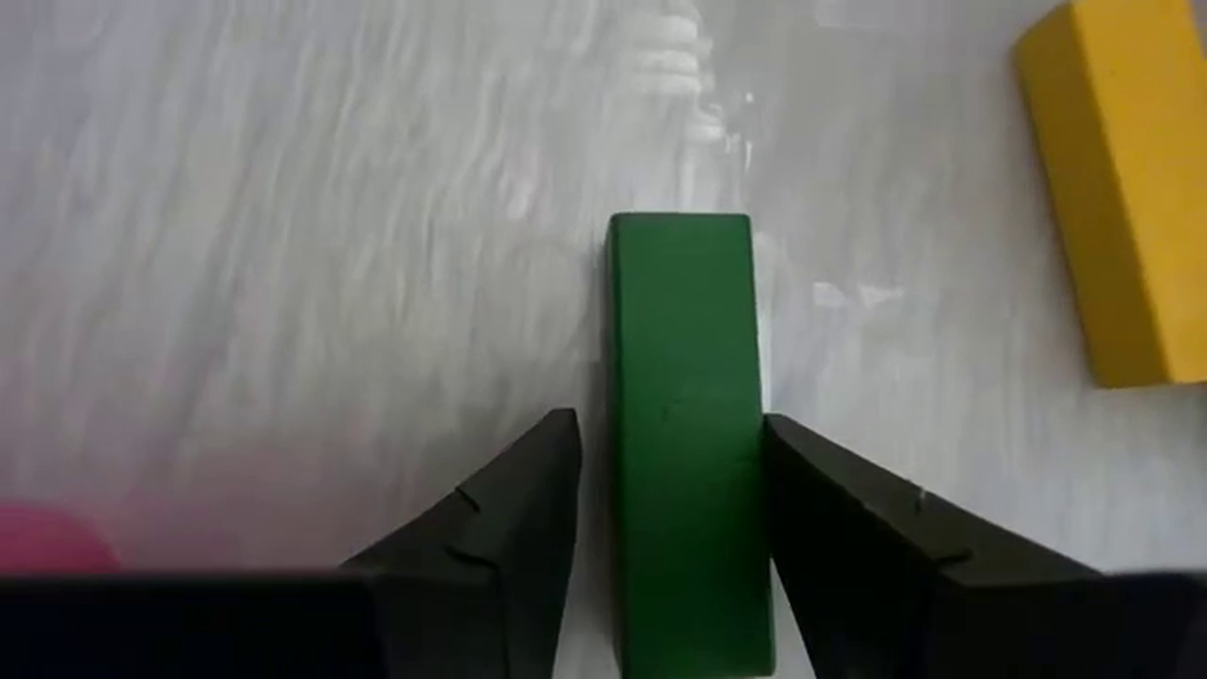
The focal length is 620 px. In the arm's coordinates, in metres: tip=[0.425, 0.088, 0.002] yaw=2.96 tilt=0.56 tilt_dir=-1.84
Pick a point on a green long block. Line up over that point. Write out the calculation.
Green long block: at (683, 427)
Where the gripper would land: (660, 443)
Gap right in the image ≈ 0.002 m
Gap up in the image ≈ 0.002 m
Image right, in the arm's axes = (cos(yaw), sin(yaw)) = (cos(2.96), sin(2.96)) = (-0.984, 0.181)
Image up, in the arm's axes = (-sin(yaw), cos(yaw)) = (-0.181, -0.984)
Move = gap right × image right + gap up × image up = 0.002 × (-0.984, 0.181) + 0.002 × (-0.181, -0.984) = (-0.002, -0.002) m
Target = tip + move = (0.425, 0.088) + (-0.002, -0.002) = (0.423, 0.086) m
Distance to move = √((-0.002)² + (-0.002)²) = 0.003 m
Lined up before the move (within 0.02 m)? 0.003 < 0.02, so yes
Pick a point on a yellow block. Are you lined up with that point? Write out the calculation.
Yellow block: at (1126, 206)
Where the gripper would land: (660, 443)
Gap right in the image ≈ 0.085 m
Gap up in the image ≈ 0.043 m
Image right, in the arm's axes = (cos(yaw), sin(yaw)) = (cos(2.96), sin(2.96)) = (-0.984, 0.181)
Image up, in the arm's axes = (-sin(yaw), cos(yaw)) = (-0.181, -0.984)
Move = gap right × image right + gap up × image up = 0.085 × (-0.984, 0.181) + 0.043 × (-0.181, -0.984) = (-0.091, -0.027) m
Target = tip + move = (0.425, 0.088) + (-0.091, -0.027) = (0.334, 0.061) m
Distance to move = √((-0.091)² + (-0.027)²) = 0.095 m
Lined up (within 0.02 m)? 0.095 ≥ 0.02, so no
